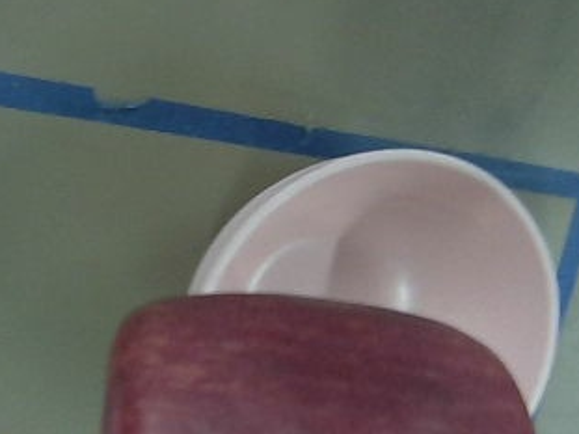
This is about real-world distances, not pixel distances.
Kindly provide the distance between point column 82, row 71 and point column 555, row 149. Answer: I get 17.4 centimetres.
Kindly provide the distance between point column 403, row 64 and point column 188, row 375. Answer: I get 20.0 centimetres.
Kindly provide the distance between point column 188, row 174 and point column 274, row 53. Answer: I get 4.8 centimetres.
